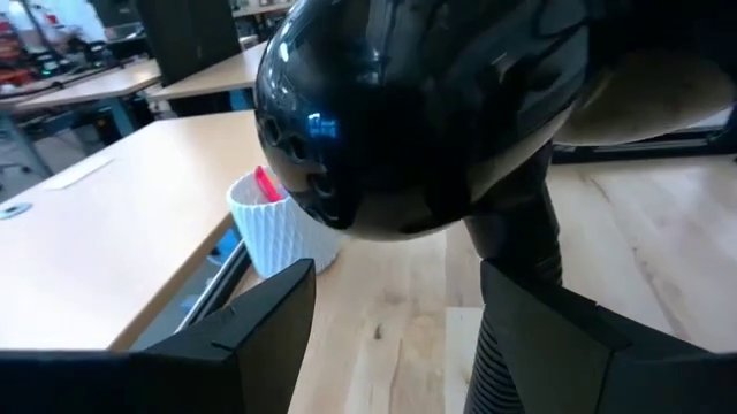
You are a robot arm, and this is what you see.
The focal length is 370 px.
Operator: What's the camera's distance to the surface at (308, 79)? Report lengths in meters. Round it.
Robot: Approximately 0.07 meters.
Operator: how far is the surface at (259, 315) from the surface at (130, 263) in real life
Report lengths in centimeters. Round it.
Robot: Approximately 68 centimeters.
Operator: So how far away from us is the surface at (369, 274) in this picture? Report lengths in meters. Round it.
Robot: Approximately 0.48 meters.
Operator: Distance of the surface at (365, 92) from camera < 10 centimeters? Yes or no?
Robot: Yes.
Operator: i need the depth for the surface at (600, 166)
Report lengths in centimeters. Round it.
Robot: Approximately 61 centimeters.
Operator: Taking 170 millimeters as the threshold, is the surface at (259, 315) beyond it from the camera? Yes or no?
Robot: No.
